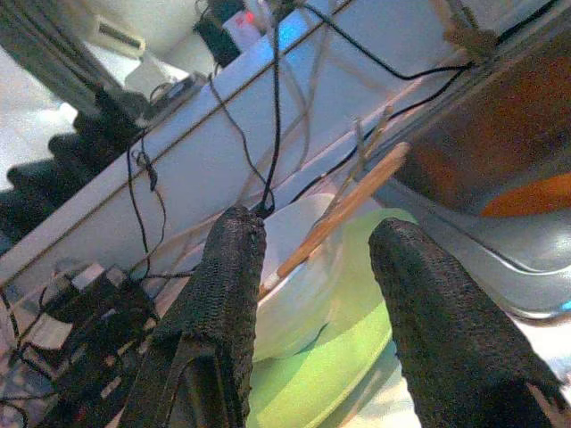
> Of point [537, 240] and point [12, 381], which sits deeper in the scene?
Point [12, 381] is the more distant one.
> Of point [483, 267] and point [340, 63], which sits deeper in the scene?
Point [340, 63] is the more distant one.
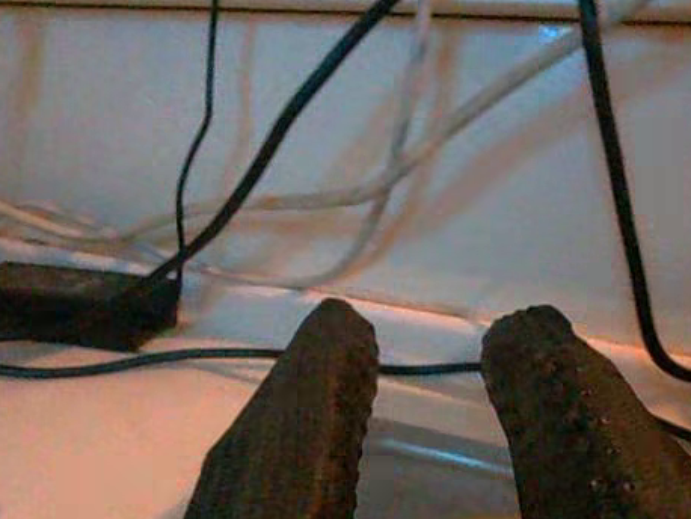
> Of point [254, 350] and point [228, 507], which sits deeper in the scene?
Point [254, 350] is the more distant one.
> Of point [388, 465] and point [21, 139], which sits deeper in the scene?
Point [21, 139] is the more distant one.
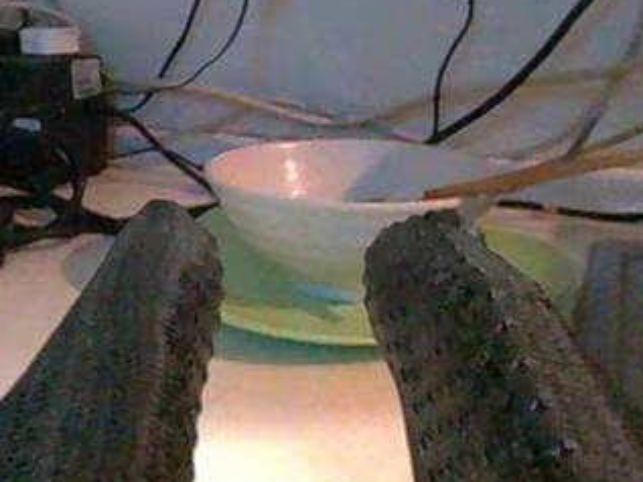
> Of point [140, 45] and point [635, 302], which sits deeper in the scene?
Point [140, 45] is the more distant one.
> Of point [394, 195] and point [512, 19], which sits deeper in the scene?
Point [512, 19] is the more distant one.
